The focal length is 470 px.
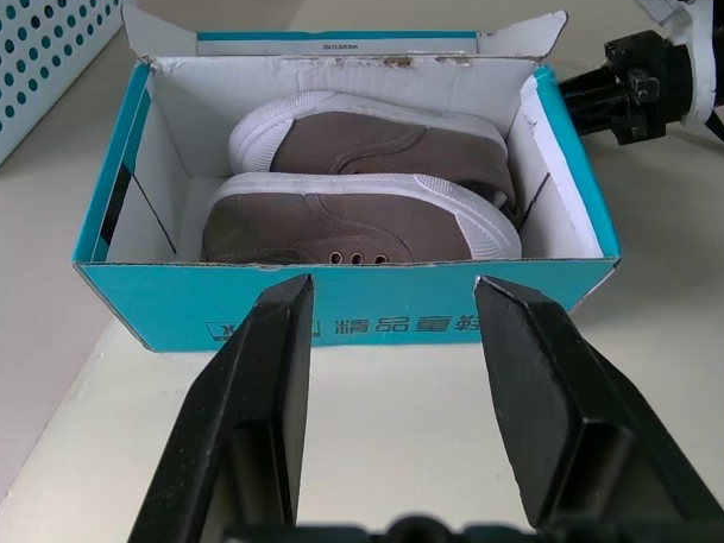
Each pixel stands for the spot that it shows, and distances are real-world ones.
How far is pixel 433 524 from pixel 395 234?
0.175 m

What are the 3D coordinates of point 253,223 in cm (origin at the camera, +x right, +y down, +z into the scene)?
(-5.3, -2.3, 22.9)

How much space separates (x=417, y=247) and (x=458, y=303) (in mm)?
32

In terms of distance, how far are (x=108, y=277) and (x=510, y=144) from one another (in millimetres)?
219

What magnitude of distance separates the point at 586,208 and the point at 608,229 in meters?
0.016

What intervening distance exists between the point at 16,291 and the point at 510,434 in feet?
0.947

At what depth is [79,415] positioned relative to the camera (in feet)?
0.751

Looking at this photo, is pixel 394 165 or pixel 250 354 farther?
pixel 394 165

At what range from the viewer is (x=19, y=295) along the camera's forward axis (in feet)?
0.856

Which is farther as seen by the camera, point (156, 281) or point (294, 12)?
point (294, 12)

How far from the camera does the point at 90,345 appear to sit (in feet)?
0.810

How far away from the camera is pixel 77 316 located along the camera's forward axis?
0.836 ft

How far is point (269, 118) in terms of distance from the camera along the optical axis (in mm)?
243

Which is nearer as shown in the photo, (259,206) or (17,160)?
(259,206)

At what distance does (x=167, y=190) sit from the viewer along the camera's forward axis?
26.0 cm

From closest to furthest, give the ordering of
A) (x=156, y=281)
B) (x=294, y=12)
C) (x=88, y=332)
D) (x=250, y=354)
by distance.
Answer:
(x=250, y=354) < (x=156, y=281) < (x=88, y=332) < (x=294, y=12)

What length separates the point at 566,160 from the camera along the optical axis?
218 millimetres

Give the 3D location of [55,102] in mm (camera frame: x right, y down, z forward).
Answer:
(-229, -126, 340)

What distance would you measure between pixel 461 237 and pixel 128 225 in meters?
0.151

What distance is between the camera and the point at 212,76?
245mm

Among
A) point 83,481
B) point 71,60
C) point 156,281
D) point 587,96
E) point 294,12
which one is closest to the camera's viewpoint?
point 156,281

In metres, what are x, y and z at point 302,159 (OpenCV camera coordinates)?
(-0.031, -0.058, 0.243)

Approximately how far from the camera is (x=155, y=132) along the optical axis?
0.247 m
